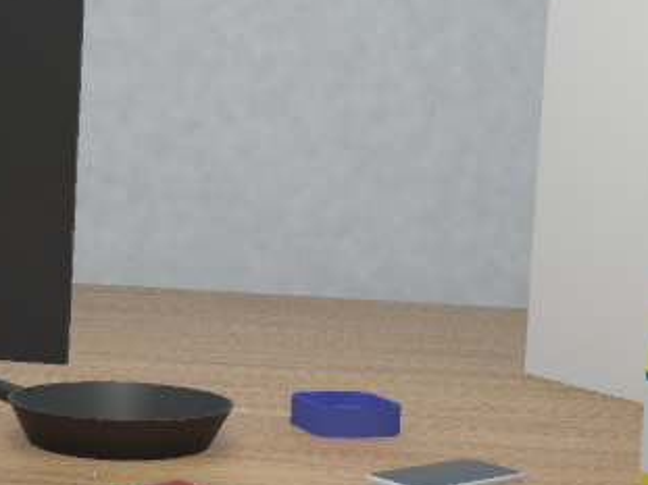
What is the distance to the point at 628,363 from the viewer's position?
1757 mm

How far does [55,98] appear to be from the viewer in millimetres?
963

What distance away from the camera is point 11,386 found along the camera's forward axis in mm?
1279

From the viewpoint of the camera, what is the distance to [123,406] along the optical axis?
1.346 metres

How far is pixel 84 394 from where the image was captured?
1.338 metres

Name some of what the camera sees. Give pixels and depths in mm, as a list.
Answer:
- tray [344, 419]: 1340 mm
- pan [98, 402]: 1341 mm

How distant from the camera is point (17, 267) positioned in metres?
0.969

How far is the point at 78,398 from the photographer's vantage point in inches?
52.39
